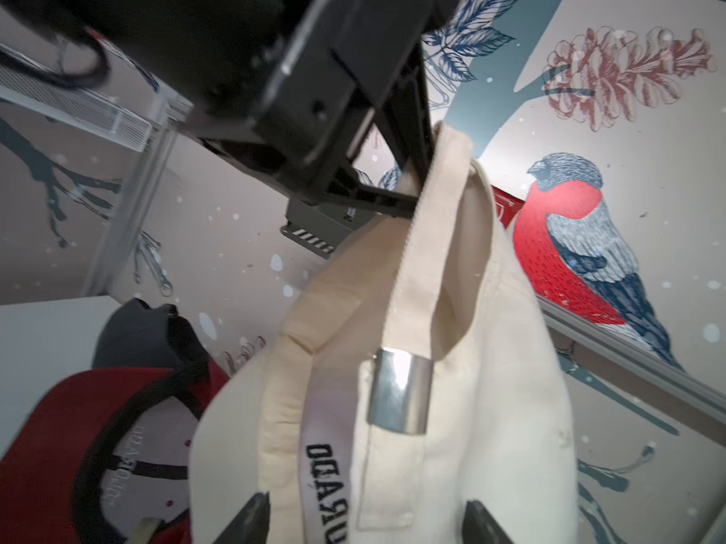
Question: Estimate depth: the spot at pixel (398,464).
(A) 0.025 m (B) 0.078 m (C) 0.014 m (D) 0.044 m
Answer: (B) 0.078 m

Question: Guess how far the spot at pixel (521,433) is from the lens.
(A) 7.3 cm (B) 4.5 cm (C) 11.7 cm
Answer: (C) 11.7 cm

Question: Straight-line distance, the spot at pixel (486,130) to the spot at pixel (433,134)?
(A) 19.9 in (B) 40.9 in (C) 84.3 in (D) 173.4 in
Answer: (A) 19.9 in

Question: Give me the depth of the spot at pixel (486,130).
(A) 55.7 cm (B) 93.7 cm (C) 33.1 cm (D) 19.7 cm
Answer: (A) 55.7 cm

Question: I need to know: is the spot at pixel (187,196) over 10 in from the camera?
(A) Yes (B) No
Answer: (A) Yes

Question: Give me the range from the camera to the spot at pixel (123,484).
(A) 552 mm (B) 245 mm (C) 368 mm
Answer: (C) 368 mm

